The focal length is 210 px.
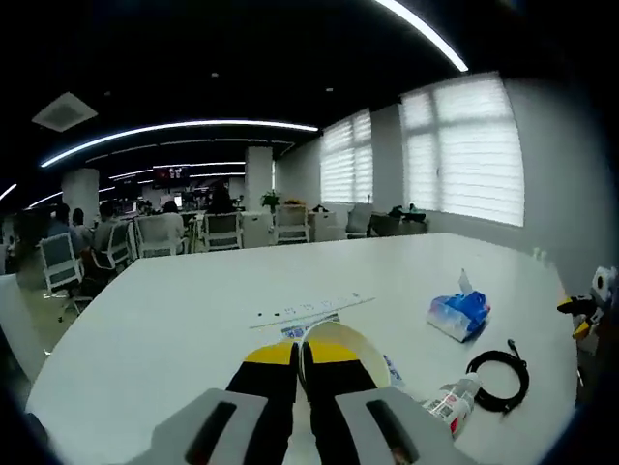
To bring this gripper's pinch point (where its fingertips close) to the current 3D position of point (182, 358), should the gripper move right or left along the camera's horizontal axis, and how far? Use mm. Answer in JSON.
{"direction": "left", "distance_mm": 190}

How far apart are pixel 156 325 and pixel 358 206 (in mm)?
2915

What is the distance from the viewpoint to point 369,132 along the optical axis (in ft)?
9.65

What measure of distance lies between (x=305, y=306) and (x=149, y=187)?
494.6 cm

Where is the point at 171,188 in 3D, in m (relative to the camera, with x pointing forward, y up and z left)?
(2.778, 0.944, 2.209)

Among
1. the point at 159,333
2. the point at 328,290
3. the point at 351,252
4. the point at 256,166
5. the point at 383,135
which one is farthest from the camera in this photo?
the point at 256,166

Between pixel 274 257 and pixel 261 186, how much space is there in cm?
499.0

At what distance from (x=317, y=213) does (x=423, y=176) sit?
1.68m

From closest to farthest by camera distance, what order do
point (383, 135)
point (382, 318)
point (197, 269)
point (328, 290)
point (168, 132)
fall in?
point (382, 318), point (328, 290), point (197, 269), point (383, 135), point (168, 132)

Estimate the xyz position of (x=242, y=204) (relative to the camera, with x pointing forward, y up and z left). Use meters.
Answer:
(5.459, 1.130, 1.753)

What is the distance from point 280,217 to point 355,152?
6.011 feet

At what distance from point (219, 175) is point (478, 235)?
560.5 cm

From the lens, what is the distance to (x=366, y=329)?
34.6 cm

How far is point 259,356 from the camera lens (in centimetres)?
9.2

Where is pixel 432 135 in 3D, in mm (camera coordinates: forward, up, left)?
(1940, 1394, -1614)

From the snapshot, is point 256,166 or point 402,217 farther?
point 256,166

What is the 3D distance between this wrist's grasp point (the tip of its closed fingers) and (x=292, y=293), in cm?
38.1

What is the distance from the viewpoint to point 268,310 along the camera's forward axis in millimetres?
415

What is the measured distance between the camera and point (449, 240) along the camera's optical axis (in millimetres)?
1160

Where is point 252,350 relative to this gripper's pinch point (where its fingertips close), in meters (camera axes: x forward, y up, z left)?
(0.165, -0.116, 0.081)

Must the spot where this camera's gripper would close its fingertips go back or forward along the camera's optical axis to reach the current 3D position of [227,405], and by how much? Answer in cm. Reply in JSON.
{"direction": "back", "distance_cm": 7.3}

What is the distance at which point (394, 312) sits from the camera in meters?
0.40

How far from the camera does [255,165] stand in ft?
17.09

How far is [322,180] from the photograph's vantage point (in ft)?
14.60

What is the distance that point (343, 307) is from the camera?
0.43m

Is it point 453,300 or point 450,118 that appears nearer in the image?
point 453,300
